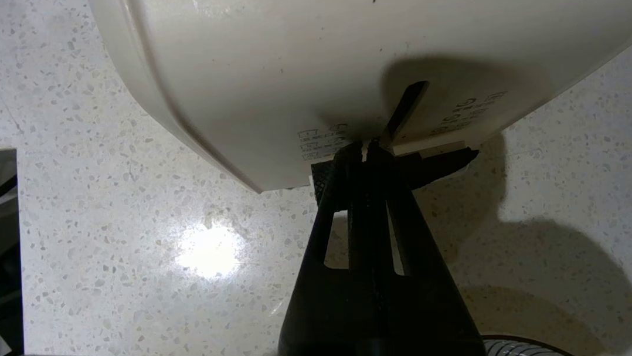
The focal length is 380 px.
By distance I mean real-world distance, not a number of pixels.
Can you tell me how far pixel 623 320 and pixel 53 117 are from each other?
36.2 cm

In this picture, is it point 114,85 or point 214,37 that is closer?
point 214,37

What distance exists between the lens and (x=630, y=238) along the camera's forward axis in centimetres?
22.2

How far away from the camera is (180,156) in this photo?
0.225 metres

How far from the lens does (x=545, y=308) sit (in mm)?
219

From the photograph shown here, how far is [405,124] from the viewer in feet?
0.345

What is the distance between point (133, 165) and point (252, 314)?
111 mm

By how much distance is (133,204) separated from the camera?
0.223 m

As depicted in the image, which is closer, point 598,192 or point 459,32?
point 459,32

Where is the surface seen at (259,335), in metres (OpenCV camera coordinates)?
(-0.033, 0.091, 0.218)

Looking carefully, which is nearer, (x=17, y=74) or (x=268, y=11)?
(x=268, y=11)

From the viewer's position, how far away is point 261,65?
0.069 metres

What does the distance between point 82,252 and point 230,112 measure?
19.2cm

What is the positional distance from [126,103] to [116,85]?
13 mm

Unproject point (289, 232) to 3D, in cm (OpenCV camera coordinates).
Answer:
(-1.5, 3.2, 22.2)

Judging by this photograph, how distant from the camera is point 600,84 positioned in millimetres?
229

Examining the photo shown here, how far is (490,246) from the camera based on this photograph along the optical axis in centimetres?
22.2

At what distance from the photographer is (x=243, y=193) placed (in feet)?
0.734

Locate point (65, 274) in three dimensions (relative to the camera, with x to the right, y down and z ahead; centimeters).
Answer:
(-14.5, 5.6, 22.0)

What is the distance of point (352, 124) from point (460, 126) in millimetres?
45

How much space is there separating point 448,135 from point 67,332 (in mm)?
232
